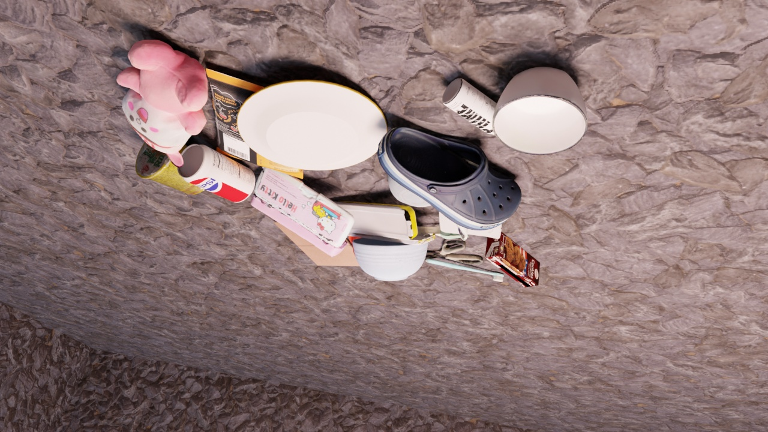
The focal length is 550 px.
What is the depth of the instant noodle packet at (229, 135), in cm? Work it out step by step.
Edges: (206, 68), (302, 178)
Real size across the line of sight: about 23.7 cm
Size in pixels = sqrt((302 - 206)^2 + (178 - 68)^2) = 146 px
Distance from the camera = focal length * real size / size in pixels = 550 * 23.7 / 146 = 89.3 cm
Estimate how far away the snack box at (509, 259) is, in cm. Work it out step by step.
Edges: (486, 241), (539, 279)
Real size across the line of sight: about 12.8 cm
Size in pixels = sqrt((539 - 486)^2 + (279 - 241)^2) = 65 px
Distance from the camera = focal length * real size / size in pixels = 550 * 12.8 / 65 = 108.3 cm
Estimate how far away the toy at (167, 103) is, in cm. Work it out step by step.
Edges: (170, 45), (170, 160)
Real size across the line of sight: about 17.5 cm
Size in pixels = 160 - 45 = 115 px
Distance from the camera = focal length * real size / size in pixels = 550 * 17.5 / 115 = 83.7 cm
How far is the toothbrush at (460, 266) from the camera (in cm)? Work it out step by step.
Edges: (425, 259), (503, 278)
Real size across the line of sight: about 17.4 cm
Size in pixels = sqrt((503 - 425)^2 + (278 - 259)^2) = 80 px
Distance from the camera = focal length * real size / size in pixels = 550 * 17.4 / 80 = 119.6 cm
